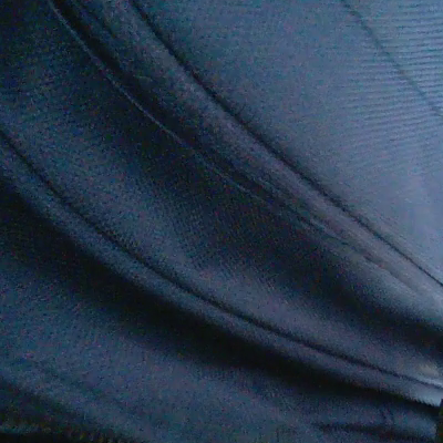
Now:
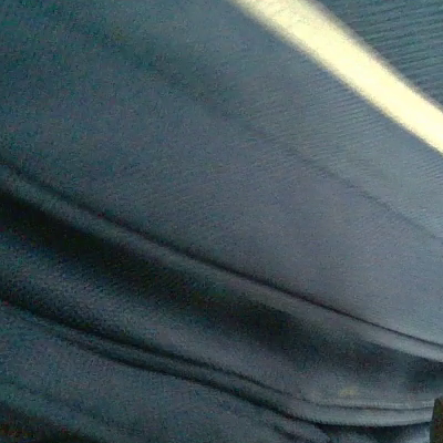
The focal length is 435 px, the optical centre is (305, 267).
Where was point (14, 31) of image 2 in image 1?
out of view
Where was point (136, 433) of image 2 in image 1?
on the gripper
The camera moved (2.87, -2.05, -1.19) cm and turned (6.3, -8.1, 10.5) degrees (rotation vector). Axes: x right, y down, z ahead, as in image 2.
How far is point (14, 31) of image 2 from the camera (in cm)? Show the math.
Same point in image 1: out of view, so can't triangulate
Depth by eye ≈ 6.8 cm
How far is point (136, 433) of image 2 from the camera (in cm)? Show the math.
Same point in image 1: it moves with the camera, so can't triangulate
Depth by eye ≈ 7.7 cm
